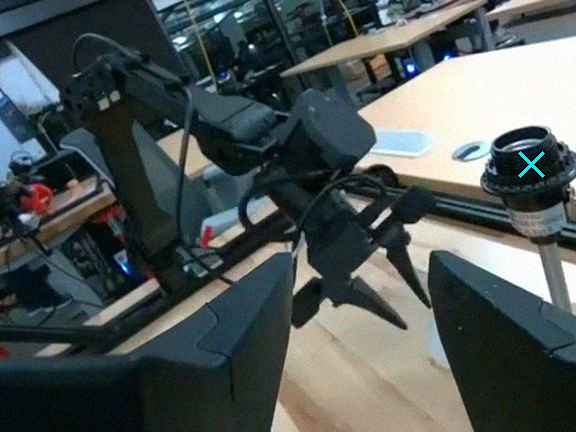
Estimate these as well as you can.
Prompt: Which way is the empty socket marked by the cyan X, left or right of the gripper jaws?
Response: right

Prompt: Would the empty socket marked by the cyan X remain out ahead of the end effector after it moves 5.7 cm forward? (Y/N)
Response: Y

